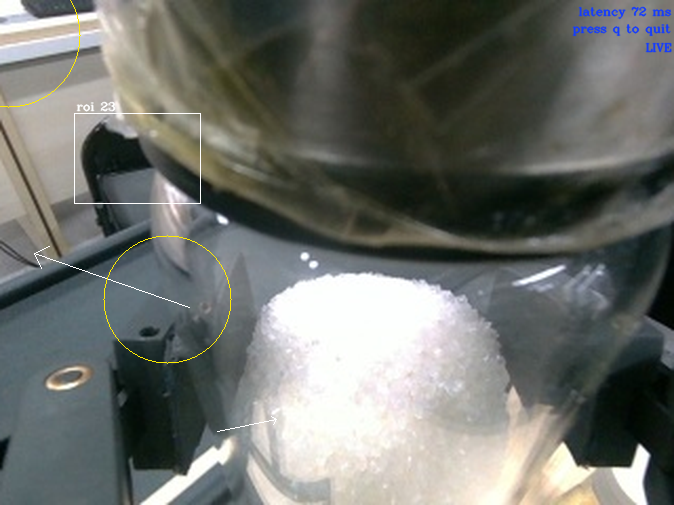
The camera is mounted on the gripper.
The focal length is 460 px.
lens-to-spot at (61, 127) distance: 170cm
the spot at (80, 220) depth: 179cm
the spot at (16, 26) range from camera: 154cm
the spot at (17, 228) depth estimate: 174cm
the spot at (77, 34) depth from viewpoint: 159cm
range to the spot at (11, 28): 152cm
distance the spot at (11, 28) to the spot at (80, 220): 70cm
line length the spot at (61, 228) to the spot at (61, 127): 39cm
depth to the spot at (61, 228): 174cm
